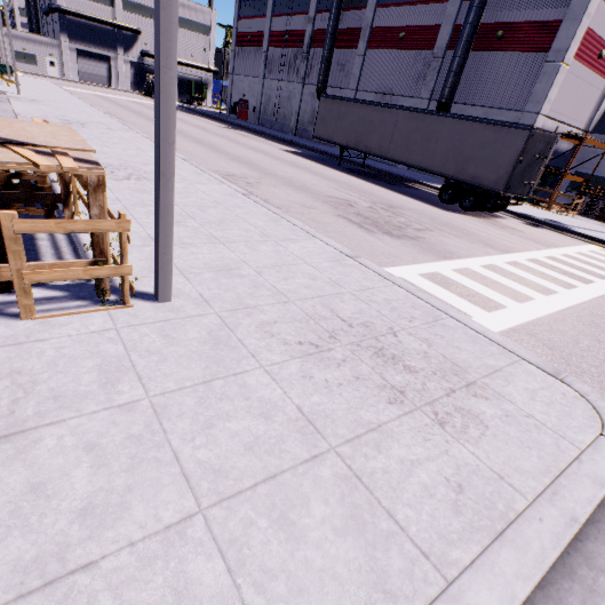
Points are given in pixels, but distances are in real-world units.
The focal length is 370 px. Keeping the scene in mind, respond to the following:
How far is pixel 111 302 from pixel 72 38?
245 feet

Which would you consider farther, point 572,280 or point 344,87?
point 344,87

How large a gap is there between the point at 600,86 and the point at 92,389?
34.8 metres

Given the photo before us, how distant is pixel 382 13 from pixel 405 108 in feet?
50.7

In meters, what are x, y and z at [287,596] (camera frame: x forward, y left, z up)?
(2.15, 0.09, -1.80)

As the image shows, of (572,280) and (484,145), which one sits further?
(484,145)

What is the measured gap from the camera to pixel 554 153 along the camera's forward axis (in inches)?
1043

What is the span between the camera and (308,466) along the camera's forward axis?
9.94 feet

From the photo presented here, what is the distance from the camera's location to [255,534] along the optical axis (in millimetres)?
2440

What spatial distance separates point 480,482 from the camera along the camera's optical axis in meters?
3.26

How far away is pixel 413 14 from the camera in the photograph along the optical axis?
28.4 meters

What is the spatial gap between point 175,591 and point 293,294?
4291 mm

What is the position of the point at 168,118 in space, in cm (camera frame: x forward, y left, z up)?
(391, 142, 194)

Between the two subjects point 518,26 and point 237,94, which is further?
point 237,94

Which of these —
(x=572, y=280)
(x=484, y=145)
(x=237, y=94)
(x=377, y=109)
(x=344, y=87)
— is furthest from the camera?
(x=237, y=94)

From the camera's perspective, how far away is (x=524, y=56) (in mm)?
23025

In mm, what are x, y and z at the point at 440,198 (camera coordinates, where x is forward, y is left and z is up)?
(19697, -7219, 5414)

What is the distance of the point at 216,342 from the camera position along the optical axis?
4.32m

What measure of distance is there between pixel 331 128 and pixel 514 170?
13305mm

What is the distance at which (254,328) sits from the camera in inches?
187

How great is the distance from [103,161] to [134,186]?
303cm

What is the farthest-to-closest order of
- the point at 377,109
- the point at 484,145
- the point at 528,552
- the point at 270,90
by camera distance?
the point at 270,90
the point at 377,109
the point at 484,145
the point at 528,552

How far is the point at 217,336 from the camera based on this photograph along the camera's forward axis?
4.44m
